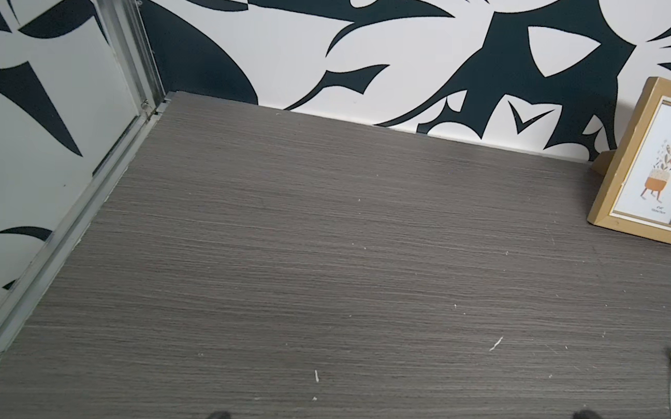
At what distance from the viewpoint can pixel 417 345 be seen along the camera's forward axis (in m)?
0.331

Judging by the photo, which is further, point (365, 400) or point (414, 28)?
point (414, 28)

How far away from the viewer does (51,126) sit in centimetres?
46.1

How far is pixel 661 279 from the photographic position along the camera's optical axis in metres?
0.402

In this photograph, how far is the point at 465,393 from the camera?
0.302 m

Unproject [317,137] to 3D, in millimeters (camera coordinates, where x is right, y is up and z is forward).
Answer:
(-22, 99, 544)

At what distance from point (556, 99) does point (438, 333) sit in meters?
0.433

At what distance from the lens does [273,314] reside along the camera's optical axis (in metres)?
0.350

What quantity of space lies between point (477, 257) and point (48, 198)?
1.626 ft

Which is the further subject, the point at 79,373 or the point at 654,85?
the point at 654,85

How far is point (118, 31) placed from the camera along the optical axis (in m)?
0.526

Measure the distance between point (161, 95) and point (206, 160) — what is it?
0.158 m

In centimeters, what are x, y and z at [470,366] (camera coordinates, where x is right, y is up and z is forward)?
(13.5, -14.7, 31.8)

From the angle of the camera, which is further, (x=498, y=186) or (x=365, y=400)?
(x=498, y=186)

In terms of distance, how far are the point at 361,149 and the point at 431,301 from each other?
25.5 cm

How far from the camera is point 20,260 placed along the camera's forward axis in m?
0.406

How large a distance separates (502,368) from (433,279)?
0.375 ft

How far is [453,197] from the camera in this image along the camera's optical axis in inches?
18.83

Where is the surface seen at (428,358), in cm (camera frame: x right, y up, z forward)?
(9.3, -13.8, 32.3)

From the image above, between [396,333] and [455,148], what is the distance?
0.327 metres

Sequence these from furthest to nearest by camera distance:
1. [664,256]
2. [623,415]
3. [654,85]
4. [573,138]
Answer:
[573,138]
[664,256]
[654,85]
[623,415]

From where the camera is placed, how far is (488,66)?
1.681ft

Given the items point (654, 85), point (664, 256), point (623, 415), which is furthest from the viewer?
point (664, 256)
